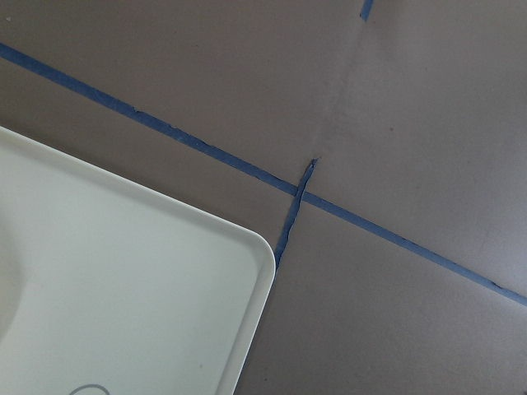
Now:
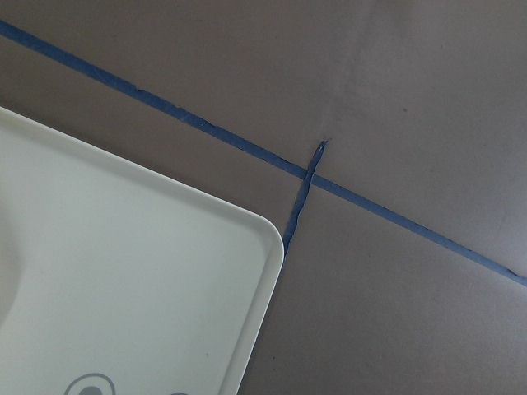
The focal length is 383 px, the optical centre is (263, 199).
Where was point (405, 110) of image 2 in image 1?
[392, 129]
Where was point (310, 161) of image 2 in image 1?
[301, 179]
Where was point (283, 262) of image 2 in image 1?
[275, 276]
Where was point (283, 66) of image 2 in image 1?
[275, 88]
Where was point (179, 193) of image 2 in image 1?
[174, 210]
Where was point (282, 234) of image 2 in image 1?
[273, 249]
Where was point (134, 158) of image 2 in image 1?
[132, 176]
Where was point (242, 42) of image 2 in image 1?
[236, 65]
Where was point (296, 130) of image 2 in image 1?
[287, 149]
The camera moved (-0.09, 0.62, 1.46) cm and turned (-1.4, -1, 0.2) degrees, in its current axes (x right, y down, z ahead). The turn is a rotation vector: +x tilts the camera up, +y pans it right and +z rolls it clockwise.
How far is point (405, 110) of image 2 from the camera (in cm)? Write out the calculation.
Same point in image 1: (392, 129)
Lens distortion: small
With the camera's turn undone = (392, 129) rotated by (1.4, 1, -0.2) degrees = (400, 118)
Parallax in y = 118 - 110 = 8 px, too small to triangulate
Depth ≈ 40.2 cm
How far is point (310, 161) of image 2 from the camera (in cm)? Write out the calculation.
Same point in image 1: (301, 179)
Lens distortion: small
With the camera's turn undone = (301, 179) rotated by (1.4, 1, -0.2) degrees = (308, 169)
Parallax in y = 169 - 161 = 8 px, too small to triangulate
Depth ≈ 35.9 cm
